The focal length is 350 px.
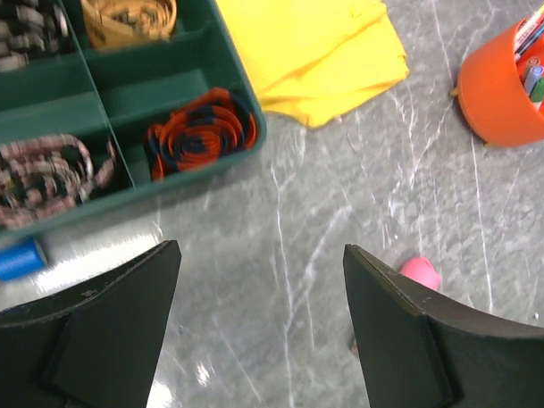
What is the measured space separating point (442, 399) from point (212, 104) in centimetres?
28.5

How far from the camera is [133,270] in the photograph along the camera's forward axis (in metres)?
0.107

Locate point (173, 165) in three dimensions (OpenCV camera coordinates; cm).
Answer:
(-8.2, -3.2, 29.2)

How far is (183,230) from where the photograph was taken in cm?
34.6

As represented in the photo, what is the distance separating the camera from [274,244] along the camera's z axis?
372mm

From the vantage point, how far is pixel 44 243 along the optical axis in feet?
1.009

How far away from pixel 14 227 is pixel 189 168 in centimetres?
12.9

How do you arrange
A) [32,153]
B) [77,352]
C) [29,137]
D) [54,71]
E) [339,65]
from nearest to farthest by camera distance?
[77,352] → [32,153] → [54,71] → [29,137] → [339,65]

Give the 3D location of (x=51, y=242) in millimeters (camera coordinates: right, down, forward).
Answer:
(-196, 34, 309)

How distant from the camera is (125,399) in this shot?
0.098 metres

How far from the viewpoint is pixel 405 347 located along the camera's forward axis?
0.080 m

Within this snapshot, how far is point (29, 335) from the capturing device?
0.198 feet

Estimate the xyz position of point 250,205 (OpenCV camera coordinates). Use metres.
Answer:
(-0.023, 0.002, 0.371)

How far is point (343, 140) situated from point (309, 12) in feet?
0.486

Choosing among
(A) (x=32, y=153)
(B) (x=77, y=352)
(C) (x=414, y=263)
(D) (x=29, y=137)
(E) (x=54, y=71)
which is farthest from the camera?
(C) (x=414, y=263)

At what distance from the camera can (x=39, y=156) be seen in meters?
0.269

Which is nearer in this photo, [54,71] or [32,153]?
[32,153]

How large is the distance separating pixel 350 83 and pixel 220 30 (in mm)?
176

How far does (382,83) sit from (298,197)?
0.582 feet

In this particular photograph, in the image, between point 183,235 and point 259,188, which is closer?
point 183,235

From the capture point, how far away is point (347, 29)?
0.410m

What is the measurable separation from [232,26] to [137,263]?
30.8cm
